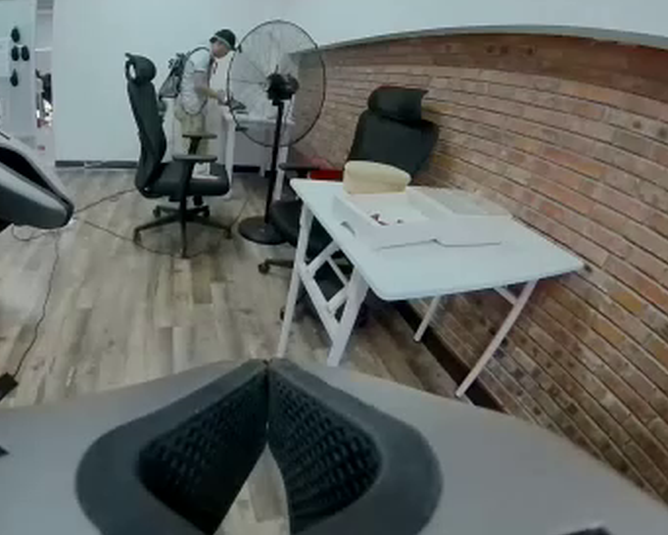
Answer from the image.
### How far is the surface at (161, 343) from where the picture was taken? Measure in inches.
43.9 in

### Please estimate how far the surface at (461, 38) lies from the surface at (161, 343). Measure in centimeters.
189.6 cm

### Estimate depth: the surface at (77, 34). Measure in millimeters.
1580 mm

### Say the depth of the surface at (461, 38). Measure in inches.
43.3 in

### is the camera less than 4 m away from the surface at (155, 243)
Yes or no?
Yes

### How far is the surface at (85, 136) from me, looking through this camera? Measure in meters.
2.160 m

